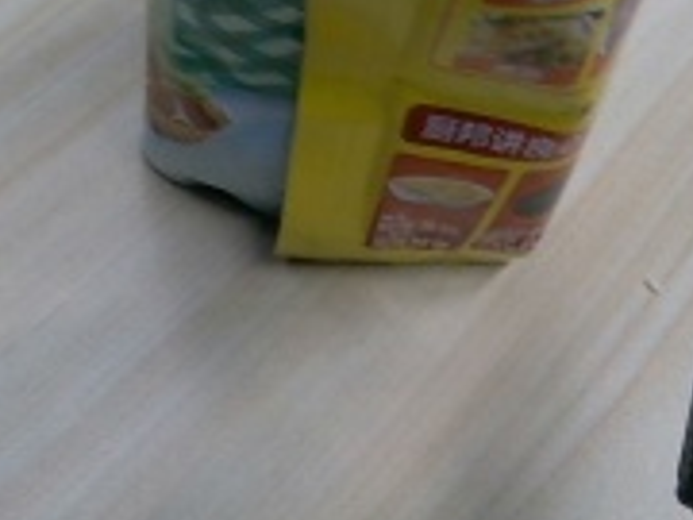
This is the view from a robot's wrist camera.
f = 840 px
Q: What distance is the spot at 656,32 from the camera at?
A: ~20.2 centimeters.
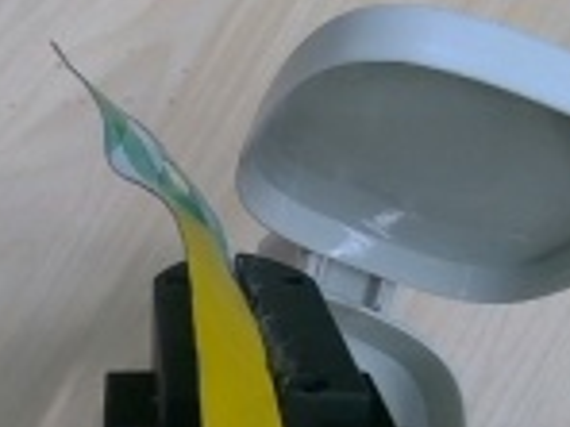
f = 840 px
Q: What distance is the spot at 537,348 from the camera at?
A: ~32.6 centimeters.
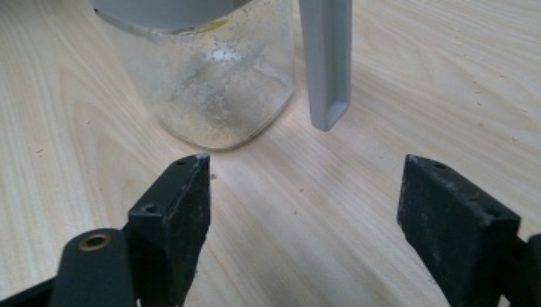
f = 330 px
Q: What distance is the spot at 485,173 from the camera at?
A: ~14.5 centimeters.
